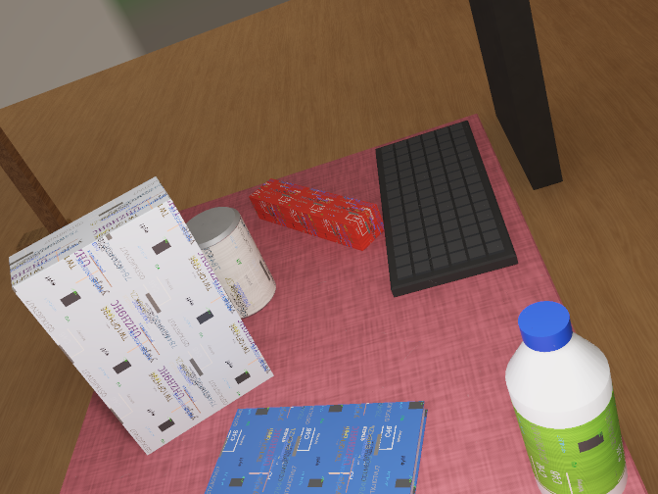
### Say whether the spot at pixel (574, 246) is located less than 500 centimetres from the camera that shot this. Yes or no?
yes

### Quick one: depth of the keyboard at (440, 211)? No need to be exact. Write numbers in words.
seventy-nine centimetres

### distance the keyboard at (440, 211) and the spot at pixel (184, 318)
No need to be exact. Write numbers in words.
thirty-two centimetres

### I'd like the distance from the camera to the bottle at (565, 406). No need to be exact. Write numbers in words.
forty-two centimetres

